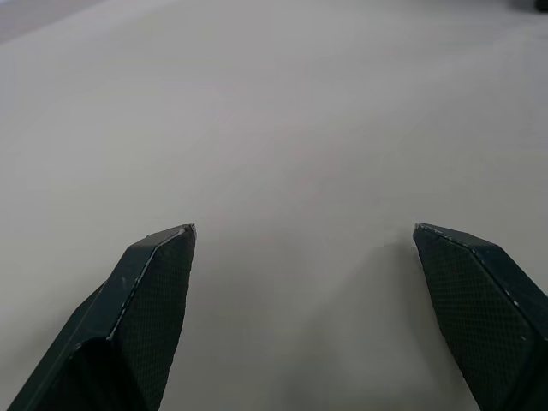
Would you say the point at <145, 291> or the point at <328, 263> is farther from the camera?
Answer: The point at <328, 263>
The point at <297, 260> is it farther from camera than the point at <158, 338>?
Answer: Yes
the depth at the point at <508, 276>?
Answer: 0.065m
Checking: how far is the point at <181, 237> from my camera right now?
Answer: 0.088m
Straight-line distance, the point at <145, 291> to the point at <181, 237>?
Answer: 0.024m
